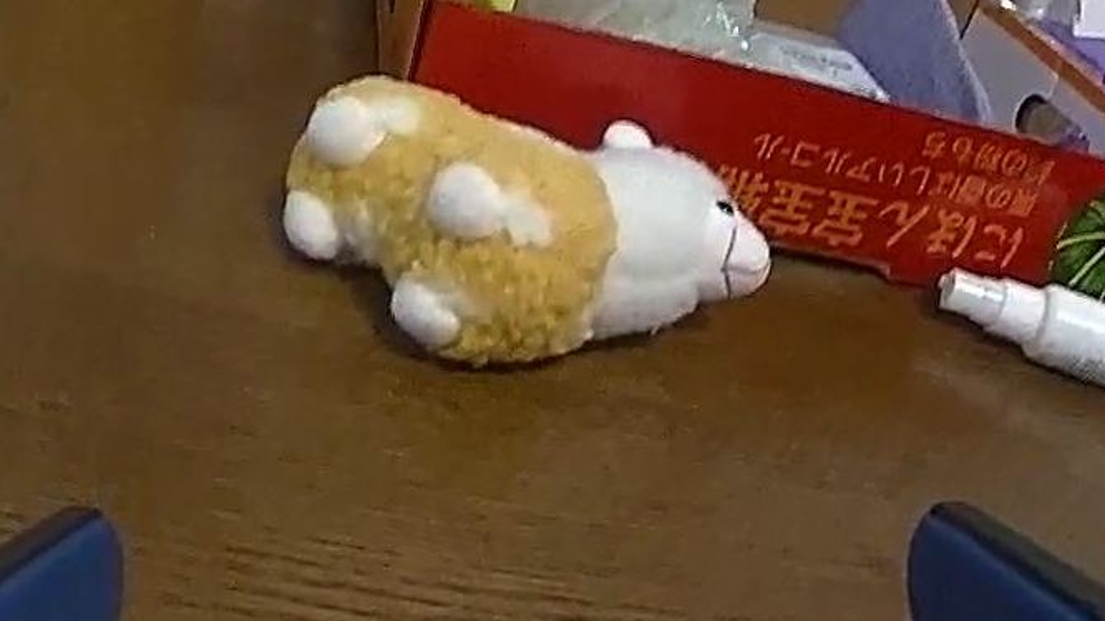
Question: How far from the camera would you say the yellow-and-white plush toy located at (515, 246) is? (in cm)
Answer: Approximately 30.3 centimetres

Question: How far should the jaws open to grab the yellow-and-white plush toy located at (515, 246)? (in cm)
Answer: Approximately 5.9 centimetres

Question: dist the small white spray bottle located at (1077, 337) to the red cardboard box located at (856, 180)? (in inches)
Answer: Approximately 3.9 inches

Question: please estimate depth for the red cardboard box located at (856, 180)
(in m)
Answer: Approximately 0.425 metres

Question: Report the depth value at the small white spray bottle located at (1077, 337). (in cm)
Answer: Approximately 41.3 centimetres

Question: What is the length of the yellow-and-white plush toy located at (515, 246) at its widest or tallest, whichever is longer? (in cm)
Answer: Approximately 13.8 centimetres

